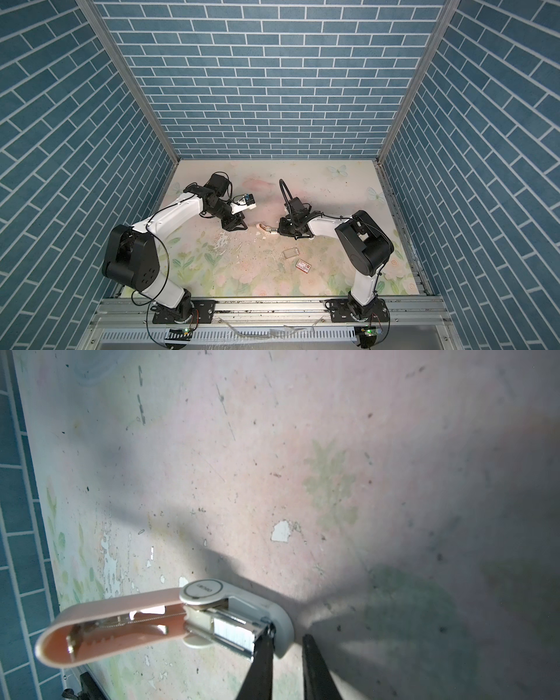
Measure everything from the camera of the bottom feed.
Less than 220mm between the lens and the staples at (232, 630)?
yes
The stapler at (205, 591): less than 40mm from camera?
no
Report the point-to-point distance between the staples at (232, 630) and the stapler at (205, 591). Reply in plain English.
That's roughly 26mm.
